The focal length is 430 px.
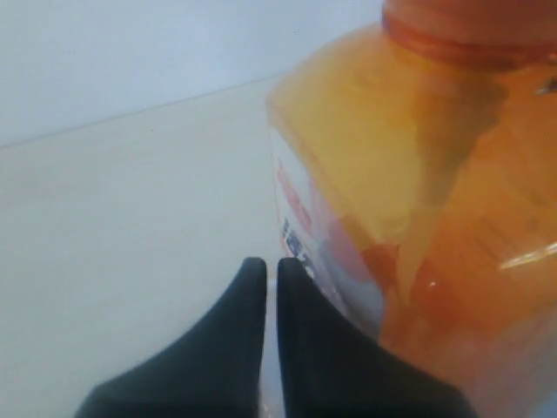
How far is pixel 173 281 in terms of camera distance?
30.2cm

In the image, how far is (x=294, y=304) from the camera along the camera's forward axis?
0.09 metres

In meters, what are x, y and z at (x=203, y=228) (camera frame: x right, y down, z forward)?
(-0.057, 0.031, 0.334)

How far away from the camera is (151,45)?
1.367 feet

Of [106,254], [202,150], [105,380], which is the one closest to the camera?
[105,380]

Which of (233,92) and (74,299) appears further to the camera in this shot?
(233,92)

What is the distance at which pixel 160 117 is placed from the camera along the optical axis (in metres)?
0.45

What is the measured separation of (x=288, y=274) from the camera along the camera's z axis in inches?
4.04

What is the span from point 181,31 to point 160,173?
0.473 feet

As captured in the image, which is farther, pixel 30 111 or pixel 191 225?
pixel 30 111

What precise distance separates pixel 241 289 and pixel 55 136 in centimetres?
41.5

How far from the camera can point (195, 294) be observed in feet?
0.96

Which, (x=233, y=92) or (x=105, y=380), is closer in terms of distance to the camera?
(x=105, y=380)

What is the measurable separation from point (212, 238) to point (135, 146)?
0.486 ft

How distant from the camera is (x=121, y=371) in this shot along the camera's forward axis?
26.0cm

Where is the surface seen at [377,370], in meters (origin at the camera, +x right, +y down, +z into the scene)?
(0.015, 0.026, 0.063)

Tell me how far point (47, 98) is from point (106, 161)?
0.275ft

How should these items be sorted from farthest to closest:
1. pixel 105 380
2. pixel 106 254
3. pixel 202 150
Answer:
pixel 202 150, pixel 106 254, pixel 105 380

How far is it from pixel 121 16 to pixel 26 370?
0.29 metres

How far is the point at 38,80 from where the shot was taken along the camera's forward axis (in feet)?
1.30

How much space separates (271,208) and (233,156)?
7.7cm

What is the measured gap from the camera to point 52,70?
0.40 m

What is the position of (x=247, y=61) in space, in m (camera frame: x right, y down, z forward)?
(-0.031, -0.138, 0.462)
